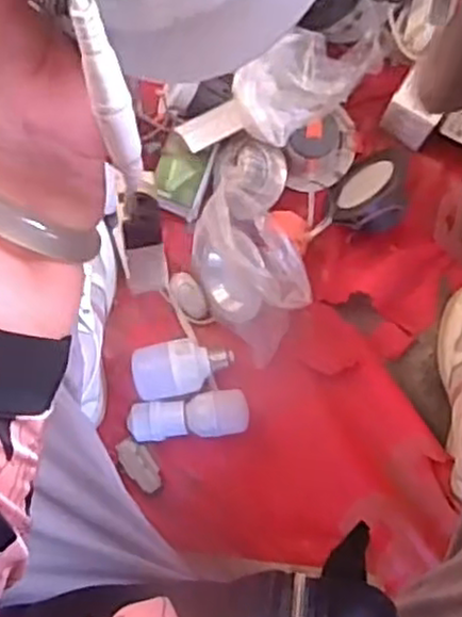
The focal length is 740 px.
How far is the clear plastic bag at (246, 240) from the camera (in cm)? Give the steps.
Opposite edges: (223, 147), (266, 363)
Actual size: about 21.9 cm
Size in pixels = sqrt((266 - 223)^2 + (363 - 147)^2) = 220 px
Distance = focal length * actual size / size in pixels = 740 * 21.9 / 220 = 73.7 cm
